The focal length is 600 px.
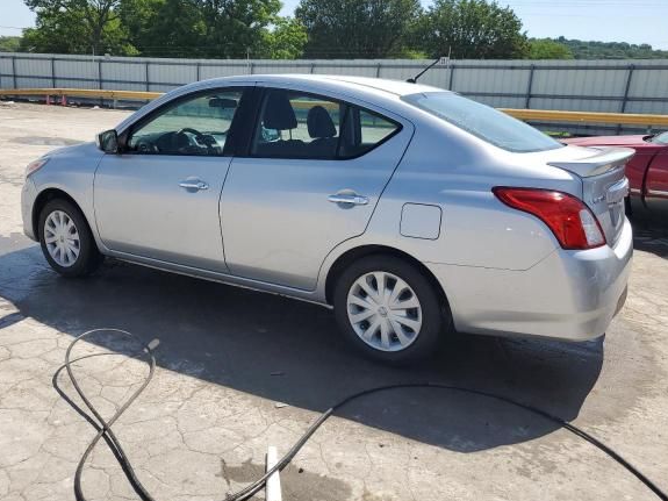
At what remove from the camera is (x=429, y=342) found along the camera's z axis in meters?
3.56

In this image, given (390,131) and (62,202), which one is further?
(62,202)

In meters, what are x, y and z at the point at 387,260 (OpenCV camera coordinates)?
(0.31, 0.06, 3.56)

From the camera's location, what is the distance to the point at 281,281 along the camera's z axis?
4.02 m

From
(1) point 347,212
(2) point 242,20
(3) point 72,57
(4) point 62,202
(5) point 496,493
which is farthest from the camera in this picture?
(2) point 242,20

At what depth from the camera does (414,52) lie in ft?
231

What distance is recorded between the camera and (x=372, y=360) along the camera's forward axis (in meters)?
3.80

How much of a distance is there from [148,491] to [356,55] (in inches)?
2885

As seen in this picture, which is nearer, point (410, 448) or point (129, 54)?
point (410, 448)

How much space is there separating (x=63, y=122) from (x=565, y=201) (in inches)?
787

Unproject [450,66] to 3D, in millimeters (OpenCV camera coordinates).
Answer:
(4653, -7354, 24133)

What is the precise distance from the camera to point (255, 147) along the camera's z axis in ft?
13.3

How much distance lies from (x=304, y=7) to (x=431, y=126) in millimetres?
74926

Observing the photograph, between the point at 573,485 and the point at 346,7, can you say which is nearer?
the point at 573,485

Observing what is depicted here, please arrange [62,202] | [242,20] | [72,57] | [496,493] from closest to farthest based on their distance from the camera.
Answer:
[496,493]
[62,202]
[72,57]
[242,20]

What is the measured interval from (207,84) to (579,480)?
337cm

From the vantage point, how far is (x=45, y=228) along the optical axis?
507cm

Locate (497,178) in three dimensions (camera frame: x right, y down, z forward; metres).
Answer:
(0.89, -0.39, 3.27)

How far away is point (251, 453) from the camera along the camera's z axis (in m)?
2.87

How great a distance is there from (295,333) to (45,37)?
217 ft

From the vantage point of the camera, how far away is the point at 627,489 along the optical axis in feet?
8.89

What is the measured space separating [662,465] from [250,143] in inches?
117

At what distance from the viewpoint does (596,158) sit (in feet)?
11.7
